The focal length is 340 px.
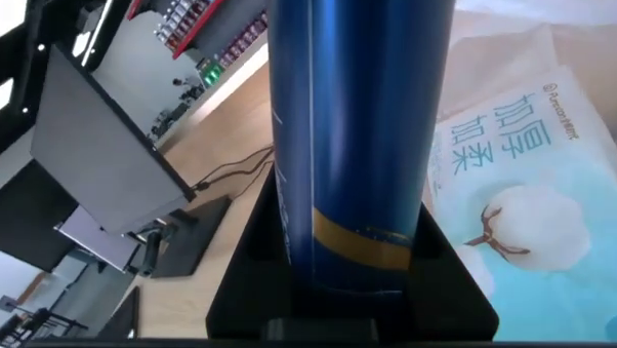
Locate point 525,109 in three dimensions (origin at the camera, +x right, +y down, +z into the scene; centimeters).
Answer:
(12.7, -3.8, 19.5)

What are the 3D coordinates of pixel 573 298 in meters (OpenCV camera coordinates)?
(0.121, 0.057, 0.153)

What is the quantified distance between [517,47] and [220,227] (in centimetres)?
58.9

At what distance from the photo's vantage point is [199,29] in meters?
2.321

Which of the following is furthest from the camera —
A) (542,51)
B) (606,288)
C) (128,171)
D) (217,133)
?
(217,133)

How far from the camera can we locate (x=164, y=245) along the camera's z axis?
0.866 metres

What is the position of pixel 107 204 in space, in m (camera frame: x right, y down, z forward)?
(-0.444, 0.068, 0.741)

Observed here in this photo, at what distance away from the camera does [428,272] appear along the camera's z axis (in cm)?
7.5

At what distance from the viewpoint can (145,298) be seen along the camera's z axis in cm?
74.1

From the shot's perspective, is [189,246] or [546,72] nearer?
[546,72]

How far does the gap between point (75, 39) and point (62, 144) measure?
16.867 feet

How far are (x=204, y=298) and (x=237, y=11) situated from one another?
2108mm

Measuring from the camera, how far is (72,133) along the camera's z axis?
0.605 m

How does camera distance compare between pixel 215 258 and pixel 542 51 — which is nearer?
pixel 542 51

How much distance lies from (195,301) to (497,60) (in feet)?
1.812

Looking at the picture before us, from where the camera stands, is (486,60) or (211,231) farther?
(211,231)

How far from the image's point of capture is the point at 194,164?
867 mm

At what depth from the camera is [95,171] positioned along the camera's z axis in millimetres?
654

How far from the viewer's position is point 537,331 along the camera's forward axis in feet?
0.517

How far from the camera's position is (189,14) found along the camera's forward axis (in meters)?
2.144

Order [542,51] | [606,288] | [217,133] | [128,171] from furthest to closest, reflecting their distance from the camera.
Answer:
[217,133], [128,171], [542,51], [606,288]

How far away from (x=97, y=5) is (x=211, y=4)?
138.31 inches
